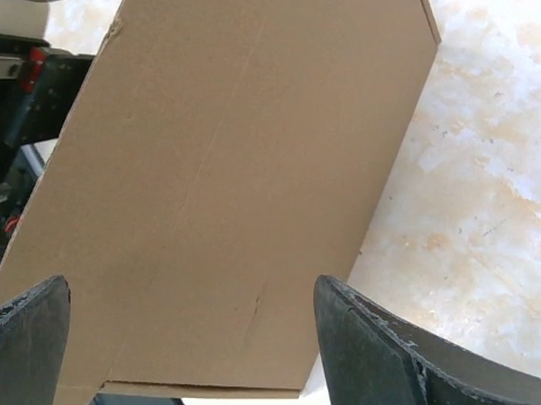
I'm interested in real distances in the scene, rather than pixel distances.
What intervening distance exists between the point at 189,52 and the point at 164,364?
12.8 centimetres

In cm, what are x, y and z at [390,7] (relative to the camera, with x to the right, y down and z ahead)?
(6.3, -10.5, 28.3)

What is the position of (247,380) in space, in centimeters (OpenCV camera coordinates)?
(-1.3, 9.8, 27.2)

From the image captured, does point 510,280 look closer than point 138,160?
No

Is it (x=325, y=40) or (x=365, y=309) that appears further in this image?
(x=325, y=40)

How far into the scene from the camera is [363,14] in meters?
0.261

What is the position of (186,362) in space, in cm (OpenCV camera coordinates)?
(-3.8, 7.3, 22.1)

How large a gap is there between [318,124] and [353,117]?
36 mm

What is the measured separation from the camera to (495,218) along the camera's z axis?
1.043ft

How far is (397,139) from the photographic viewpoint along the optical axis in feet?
1.138

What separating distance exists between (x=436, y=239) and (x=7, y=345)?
282 millimetres

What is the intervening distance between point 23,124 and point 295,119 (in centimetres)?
12.5

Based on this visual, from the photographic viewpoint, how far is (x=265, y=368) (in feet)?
0.933

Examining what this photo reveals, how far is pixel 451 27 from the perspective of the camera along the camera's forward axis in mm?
369

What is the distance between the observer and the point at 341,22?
0.245 m

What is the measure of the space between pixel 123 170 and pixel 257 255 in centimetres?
10.0

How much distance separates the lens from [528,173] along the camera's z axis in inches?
12.55

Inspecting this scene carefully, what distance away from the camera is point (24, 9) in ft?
0.640

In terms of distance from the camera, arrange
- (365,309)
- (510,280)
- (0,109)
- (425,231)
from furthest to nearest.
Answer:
(425,231), (510,280), (0,109), (365,309)

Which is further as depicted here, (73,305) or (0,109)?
(0,109)

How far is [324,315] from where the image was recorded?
0.458 ft

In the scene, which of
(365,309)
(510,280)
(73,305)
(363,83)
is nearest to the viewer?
(365,309)

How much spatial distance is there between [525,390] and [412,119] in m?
0.303
